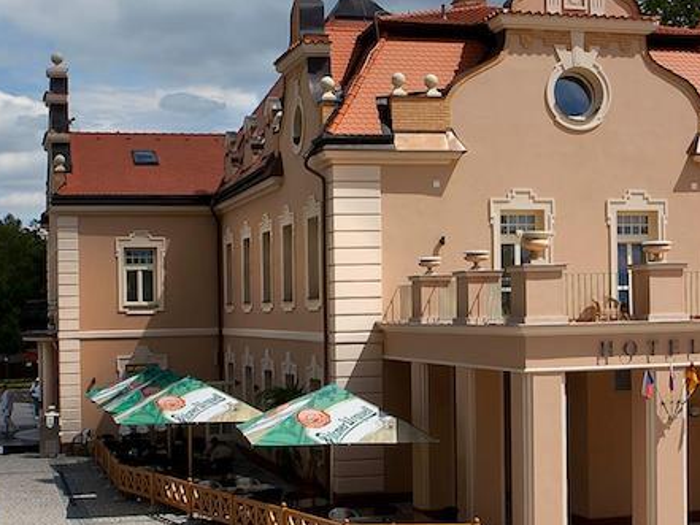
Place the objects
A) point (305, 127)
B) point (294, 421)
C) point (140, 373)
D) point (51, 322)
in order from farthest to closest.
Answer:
point (51, 322), point (140, 373), point (305, 127), point (294, 421)

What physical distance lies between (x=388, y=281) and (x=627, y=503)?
573cm

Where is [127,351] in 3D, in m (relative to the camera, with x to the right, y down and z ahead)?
(-5.90, 2.36, 36.38)

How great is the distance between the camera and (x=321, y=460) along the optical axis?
26.5m

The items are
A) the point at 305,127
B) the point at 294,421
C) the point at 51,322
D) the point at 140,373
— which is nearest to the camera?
the point at 294,421

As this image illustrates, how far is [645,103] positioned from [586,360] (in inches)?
285

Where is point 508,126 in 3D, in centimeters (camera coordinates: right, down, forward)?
(288, -247, 2419)

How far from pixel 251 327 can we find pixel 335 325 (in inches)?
336

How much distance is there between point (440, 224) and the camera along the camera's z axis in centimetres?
2415

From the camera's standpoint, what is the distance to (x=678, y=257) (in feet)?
81.5

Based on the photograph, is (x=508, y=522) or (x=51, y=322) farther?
(x=51, y=322)

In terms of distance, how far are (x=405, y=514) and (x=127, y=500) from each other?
6660mm

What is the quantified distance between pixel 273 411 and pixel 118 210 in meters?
15.4

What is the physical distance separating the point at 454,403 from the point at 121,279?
1556 cm

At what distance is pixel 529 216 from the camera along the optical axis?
24.6 metres

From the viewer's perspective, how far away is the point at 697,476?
77.8 ft

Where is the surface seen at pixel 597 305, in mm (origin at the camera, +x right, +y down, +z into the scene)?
(3980, 692, 21441)

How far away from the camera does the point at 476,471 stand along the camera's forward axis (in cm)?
2167

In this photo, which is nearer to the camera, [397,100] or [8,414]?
[397,100]

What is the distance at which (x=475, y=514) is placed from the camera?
71.4 feet

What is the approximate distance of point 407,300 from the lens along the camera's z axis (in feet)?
79.3

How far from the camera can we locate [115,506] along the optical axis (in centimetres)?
2677
